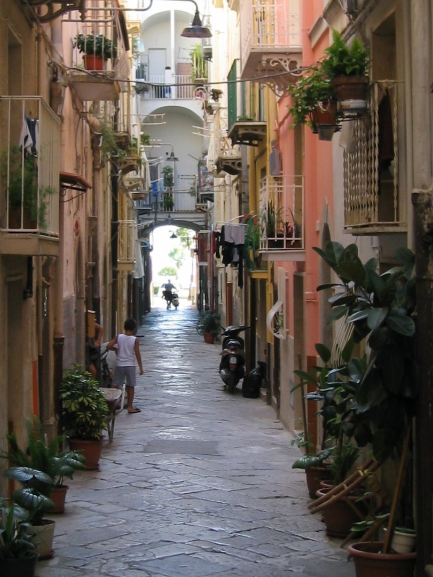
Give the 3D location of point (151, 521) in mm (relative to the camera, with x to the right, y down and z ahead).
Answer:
(-656, 2344, 9932)

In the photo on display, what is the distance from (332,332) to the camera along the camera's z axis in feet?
39.6

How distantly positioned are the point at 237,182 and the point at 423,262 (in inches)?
780

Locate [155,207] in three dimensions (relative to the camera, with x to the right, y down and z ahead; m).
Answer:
(-2.92, -3.87, 47.22)

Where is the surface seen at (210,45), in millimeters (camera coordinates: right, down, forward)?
(-242, -10046, 40565)

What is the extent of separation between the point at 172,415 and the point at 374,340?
1131 cm

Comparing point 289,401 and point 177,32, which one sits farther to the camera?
point 177,32

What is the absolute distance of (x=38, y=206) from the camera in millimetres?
8627

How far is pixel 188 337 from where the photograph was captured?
38.8 meters

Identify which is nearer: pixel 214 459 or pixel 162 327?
pixel 214 459

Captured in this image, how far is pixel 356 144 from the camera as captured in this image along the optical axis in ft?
29.4

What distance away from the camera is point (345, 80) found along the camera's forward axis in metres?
8.63

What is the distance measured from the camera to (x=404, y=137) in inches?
314

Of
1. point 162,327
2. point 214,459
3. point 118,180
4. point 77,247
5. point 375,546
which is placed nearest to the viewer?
point 375,546

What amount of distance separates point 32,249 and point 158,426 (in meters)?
8.56

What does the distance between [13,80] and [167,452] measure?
623 centimetres

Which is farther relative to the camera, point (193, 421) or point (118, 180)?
point (118, 180)

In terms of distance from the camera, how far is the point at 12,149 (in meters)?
8.73

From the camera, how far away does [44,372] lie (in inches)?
478

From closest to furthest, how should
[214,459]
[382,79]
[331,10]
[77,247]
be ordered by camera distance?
[382,79] < [331,10] < [214,459] < [77,247]

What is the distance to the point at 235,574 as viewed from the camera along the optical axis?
8.12 meters

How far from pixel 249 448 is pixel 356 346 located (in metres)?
4.33

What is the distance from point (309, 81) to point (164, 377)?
51.4 feet
